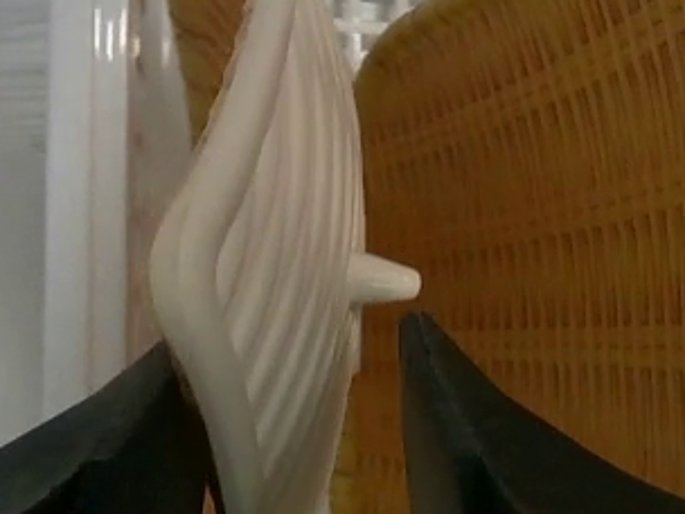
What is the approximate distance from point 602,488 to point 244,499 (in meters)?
0.065

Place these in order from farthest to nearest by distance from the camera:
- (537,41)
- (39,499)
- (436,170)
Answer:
(436,170)
(537,41)
(39,499)

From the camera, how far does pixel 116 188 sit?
0.190 meters

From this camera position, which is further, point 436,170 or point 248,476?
point 436,170

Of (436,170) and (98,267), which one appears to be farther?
(436,170)

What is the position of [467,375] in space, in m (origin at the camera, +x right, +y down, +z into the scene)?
(0.016, 0.015, 0.114)

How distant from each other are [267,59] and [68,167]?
0.070m

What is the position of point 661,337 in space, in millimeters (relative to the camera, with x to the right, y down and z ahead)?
(62, 15, 174)

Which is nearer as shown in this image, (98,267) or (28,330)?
(98,267)

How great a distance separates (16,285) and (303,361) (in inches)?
8.16

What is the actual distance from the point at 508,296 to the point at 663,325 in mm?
60

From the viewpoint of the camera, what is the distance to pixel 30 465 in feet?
0.283

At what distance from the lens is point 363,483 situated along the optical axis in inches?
9.29

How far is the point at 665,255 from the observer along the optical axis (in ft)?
0.561

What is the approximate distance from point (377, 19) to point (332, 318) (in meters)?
0.228

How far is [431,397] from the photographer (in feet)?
0.355

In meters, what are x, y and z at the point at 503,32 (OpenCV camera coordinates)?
(0.039, -0.055, 0.216)

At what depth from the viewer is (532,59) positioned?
0.208 meters

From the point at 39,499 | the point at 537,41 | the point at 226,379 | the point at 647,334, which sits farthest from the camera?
the point at 537,41

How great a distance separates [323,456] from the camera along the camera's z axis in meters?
0.159

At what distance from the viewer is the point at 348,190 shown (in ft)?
0.523

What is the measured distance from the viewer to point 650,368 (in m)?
0.177

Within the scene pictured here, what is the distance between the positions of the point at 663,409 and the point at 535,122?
74 mm
